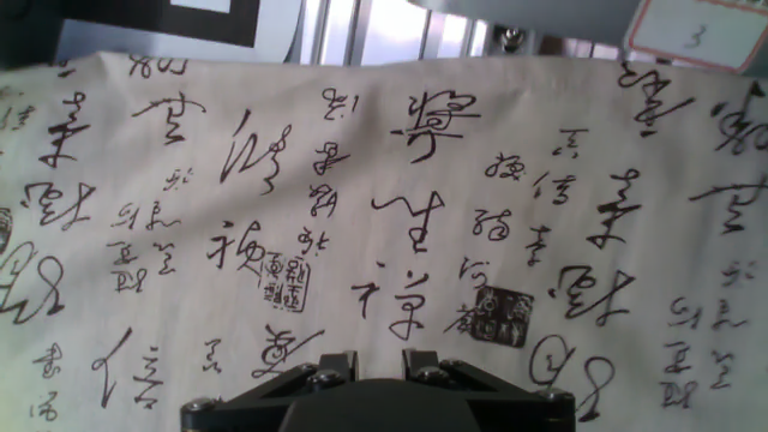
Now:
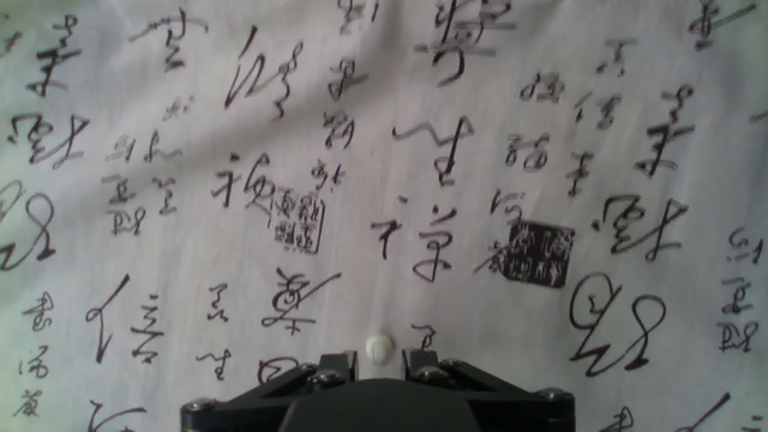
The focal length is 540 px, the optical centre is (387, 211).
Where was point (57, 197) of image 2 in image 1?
[66, 258]
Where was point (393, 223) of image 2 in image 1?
[371, 286]
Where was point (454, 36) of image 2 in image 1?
[425, 122]
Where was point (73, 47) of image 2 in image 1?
[82, 122]
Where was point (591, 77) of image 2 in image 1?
[547, 159]
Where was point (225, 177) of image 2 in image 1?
[219, 241]
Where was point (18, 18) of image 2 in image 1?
[31, 94]
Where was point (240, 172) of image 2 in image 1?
[233, 237]
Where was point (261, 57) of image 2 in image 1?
[253, 135]
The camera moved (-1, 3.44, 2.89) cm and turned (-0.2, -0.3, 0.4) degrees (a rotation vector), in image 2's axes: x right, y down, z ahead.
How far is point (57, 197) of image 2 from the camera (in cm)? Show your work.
Same point in image 1: (66, 258)
Lens distortion: small
With the camera's turn undone = (66, 258) rotated by (0.2, 0.3, -0.4) degrees = (70, 258)
Disparity in y = 258 - 197 = 61 px
Pixels from centre = 258 - 211 = 47 px
Depth = (focal length · move down - pixels from centre · move ahead) / disparity = (540 · 3.44 - 47 · 2.89) / 61 = (1857.6 - 135.83) / 61 = 1721.77 / 61 = 28.2 cm
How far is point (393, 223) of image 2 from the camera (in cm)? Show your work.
Same point in image 1: (371, 286)
Lens distortion: small
With the camera's turn undone = (371, 286) rotated by (0.2, 0.3, -0.4) degrees = (374, 284)
Disparity in y = 284 - 223 = 61 px
Pixels from centre = 284 - 211 = 73 px
Depth = (focal length · move down - pixels from centre · move ahead) / disparity = (540 · 3.44 - 73 · 2.89) / 61 = (1857.6 - 210.97) / 61 = 1646.63 / 61 = 27.0 cm
